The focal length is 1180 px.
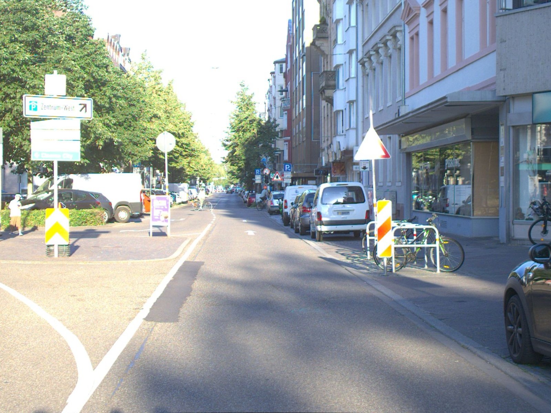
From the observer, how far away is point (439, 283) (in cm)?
1980

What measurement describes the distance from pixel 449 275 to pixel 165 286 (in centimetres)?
570

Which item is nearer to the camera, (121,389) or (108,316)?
(121,389)

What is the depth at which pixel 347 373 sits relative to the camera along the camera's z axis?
32.9ft

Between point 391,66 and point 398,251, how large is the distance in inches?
1388

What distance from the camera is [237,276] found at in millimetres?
21161

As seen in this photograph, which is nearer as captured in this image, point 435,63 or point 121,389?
point 121,389

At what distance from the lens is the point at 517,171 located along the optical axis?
2962 cm

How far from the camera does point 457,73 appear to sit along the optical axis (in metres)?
37.9

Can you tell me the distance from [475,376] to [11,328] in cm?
554

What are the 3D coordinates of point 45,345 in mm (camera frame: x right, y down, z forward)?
(-2274, 1364, 11663)

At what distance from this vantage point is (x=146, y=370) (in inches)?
391

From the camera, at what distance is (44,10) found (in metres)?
47.9

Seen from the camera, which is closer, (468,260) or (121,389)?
(121,389)

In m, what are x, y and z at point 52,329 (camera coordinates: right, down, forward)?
(-2.44, 1.34, 12.87)

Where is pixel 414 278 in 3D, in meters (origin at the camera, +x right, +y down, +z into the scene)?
(2.45, 1.26, 20.78)

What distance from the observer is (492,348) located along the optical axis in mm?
11678

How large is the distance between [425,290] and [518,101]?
12.4 meters

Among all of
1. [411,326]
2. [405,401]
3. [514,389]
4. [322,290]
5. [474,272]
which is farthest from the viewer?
[474,272]

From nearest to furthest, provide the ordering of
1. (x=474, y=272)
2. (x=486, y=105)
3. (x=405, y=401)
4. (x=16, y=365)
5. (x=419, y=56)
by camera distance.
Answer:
(x=405, y=401), (x=16, y=365), (x=474, y=272), (x=486, y=105), (x=419, y=56)

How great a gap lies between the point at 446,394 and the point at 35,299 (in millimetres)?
8627

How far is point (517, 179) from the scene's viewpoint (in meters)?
29.6

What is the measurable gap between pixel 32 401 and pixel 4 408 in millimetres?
249
